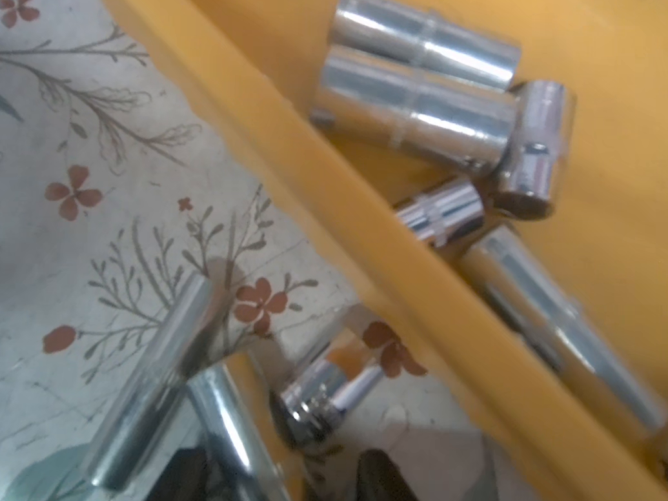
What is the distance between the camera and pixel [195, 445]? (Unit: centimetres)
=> Approximately 10.0 cm.
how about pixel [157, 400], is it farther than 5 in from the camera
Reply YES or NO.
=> NO
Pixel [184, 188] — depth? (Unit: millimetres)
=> Estimated at 115 mm.
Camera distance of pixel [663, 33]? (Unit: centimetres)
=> Looks like 13.9 cm.
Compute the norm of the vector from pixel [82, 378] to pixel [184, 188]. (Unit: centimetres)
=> It's about 5.2 cm.
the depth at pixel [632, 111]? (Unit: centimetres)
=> Roughly 13.3 cm.
